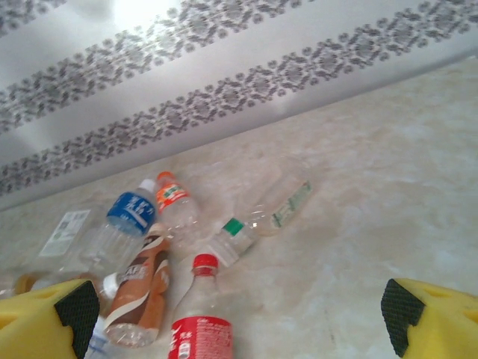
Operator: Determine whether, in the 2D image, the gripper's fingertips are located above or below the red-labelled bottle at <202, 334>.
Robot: The gripper's fingertips appear above the red-labelled bottle at <202, 334> in the 2D image.
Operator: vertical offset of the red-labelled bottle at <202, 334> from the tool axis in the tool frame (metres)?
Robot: Move 0.167 m down.
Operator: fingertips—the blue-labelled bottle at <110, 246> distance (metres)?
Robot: About 0.402 m straight-line.
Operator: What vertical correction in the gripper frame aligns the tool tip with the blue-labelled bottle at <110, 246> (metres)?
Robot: Go 0.205 m down.
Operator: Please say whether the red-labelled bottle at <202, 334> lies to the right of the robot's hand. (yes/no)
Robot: No.
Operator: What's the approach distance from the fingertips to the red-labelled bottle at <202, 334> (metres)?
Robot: 0.110 m.
